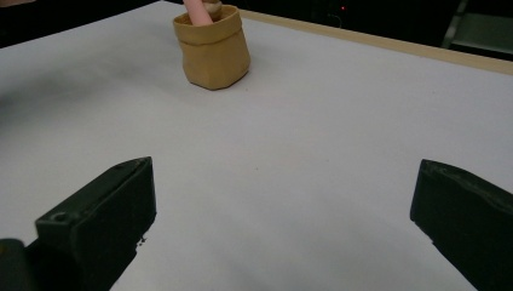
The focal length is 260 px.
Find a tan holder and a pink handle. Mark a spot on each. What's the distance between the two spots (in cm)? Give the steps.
Tan holder: pixel (212, 44), depth ≈ 28.1 cm
Pink handle: pixel (199, 15), depth ≈ 29.1 cm
Gap across the image ≈ 4.0 cm
Depth gap = 29.1 − 28.1 = 1.0 cm
Straight-line distance = √(gap across the image² + depth gap²) = √(4.0² + 1.0²) = 4.1 cm
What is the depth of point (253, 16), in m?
0.566
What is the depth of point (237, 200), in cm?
20.1
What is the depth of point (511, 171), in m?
0.202
